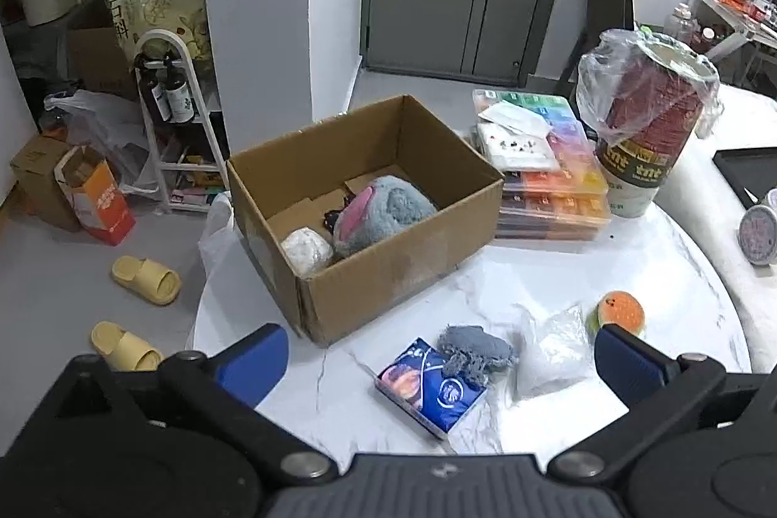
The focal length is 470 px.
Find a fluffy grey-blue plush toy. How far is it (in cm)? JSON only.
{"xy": [390, 203], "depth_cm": 40.5}
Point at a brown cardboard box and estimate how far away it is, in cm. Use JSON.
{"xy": [285, 180], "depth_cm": 44.5}
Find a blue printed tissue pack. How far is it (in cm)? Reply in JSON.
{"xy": [435, 399], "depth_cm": 34.2}
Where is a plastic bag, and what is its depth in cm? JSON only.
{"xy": [638, 73], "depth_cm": 43.2}
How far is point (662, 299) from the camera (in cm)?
46.8
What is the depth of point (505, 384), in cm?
38.2
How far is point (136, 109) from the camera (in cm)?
119.1
